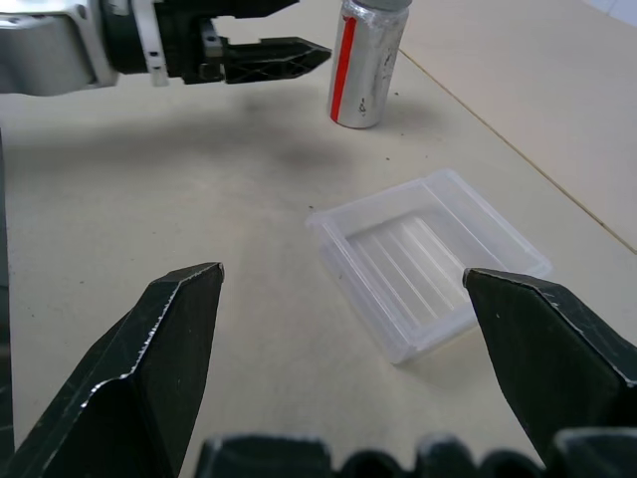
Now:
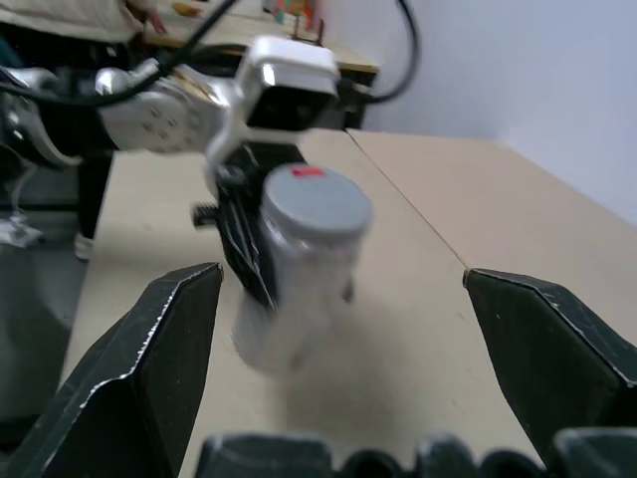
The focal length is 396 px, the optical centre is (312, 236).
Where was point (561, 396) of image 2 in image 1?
on the gripper
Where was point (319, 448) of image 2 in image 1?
on the gripper
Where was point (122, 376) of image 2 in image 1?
on the gripper
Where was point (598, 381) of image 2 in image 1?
on the gripper
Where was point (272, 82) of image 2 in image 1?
out of view
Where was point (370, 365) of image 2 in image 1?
[298, 153]
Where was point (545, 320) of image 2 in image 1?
on the gripper
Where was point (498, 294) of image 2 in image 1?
on the gripper
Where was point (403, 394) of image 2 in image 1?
[329, 171]
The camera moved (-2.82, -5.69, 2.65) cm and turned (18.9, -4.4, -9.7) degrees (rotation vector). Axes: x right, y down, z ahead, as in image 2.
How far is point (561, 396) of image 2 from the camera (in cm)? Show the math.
Same point in image 1: it moves with the camera, so can't triangulate
Depth by eye ≈ 6.8 cm
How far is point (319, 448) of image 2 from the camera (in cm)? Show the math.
Same point in image 1: it moves with the camera, so can't triangulate
Depth by eye ≈ 5.0 cm
